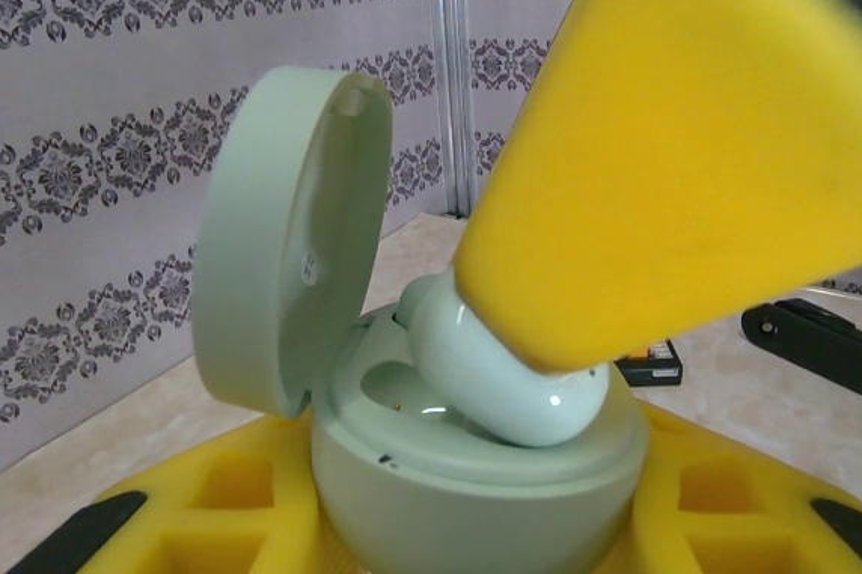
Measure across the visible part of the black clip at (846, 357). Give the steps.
Physical size ≈ 4.6 cm
Endpoints: (836, 381), (859, 331)
Size in the image = √((859 - 836)² + (381 - 331)²) = 55 px
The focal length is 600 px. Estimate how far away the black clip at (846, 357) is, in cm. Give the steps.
Distance = focal length · physical size / size in the image = 600 · 4.6 / 55 = 50.2 cm
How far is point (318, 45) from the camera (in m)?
0.659
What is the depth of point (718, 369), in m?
0.512
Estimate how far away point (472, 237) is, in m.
0.054
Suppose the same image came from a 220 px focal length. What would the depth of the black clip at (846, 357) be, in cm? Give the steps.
Distance = focal length · physical size / size in the image = 220 · 4.6 / 55 = 18.4 cm
